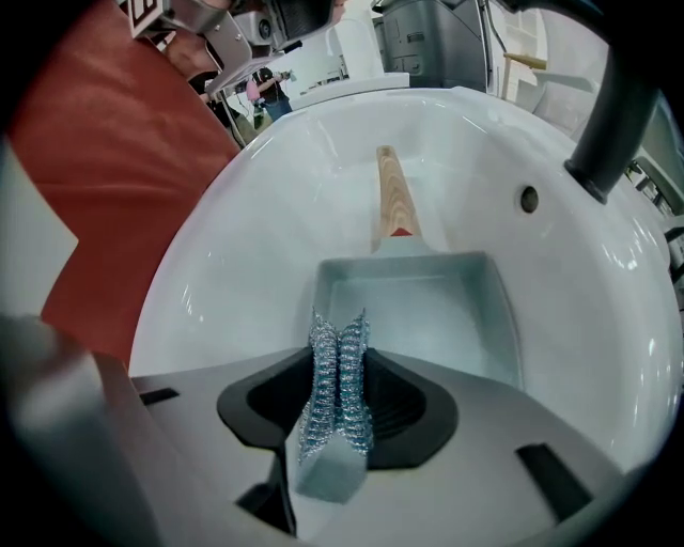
Between point column 360, row 162 and point column 355, row 389, what's closest to the camera?
A) point column 360, row 162 B) point column 355, row 389
Answer:
B
Measure point column 355, row 389 to point column 360, row 162, straight line.
A) 0.30 m B) 0.11 m C) 0.18 m D) 0.50 m
Answer:
A
What distance separates point column 350, row 391 from the camera?
A) 0.07 m B) 0.13 m
Answer:
A
So how far away from us is point column 434, row 196 in this picture?
A) 0.20 m B) 0.12 m C) 0.33 m D) 0.55 m
Answer:
A
I want to know how far point column 329, row 125 is from the camera.
A) 0.21 m B) 0.07 m C) 0.12 m
Answer:
A
From the camera, how far is point column 332, row 182?
A) 0.11 m B) 0.24 m
Answer:
B
